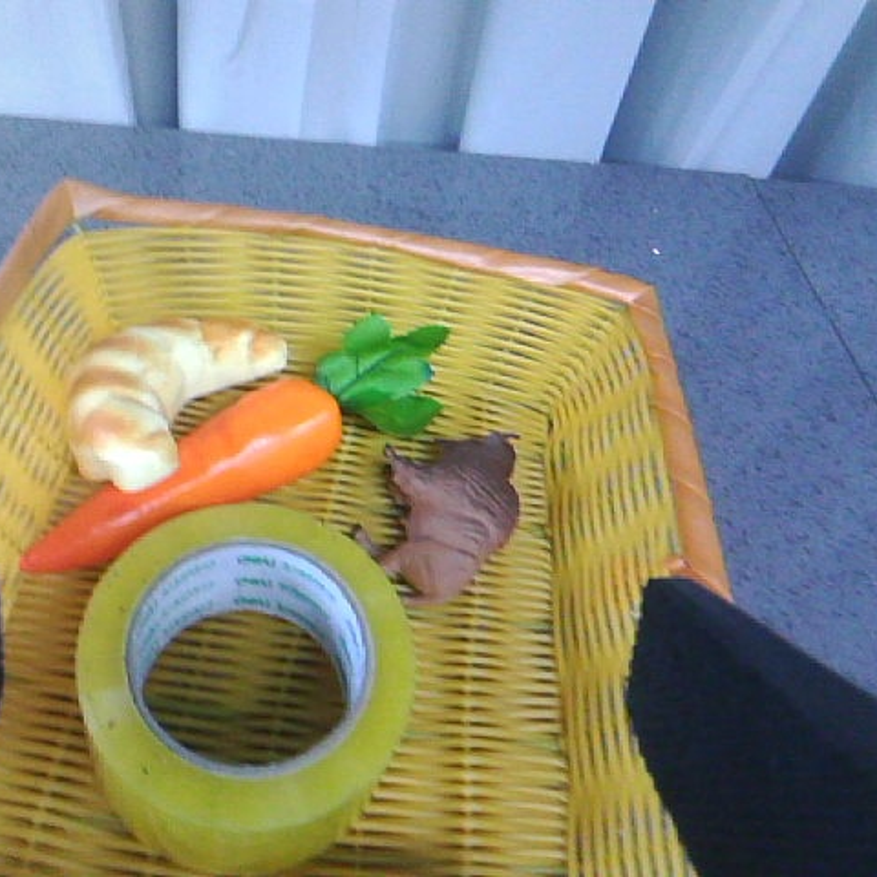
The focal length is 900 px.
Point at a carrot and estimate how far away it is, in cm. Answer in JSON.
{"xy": [280, 430], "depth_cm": 37.2}
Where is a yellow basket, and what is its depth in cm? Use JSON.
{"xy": [516, 775], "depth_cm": 32.6}
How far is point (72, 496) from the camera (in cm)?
37.4
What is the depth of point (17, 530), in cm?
35.5
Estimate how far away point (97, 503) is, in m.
0.353
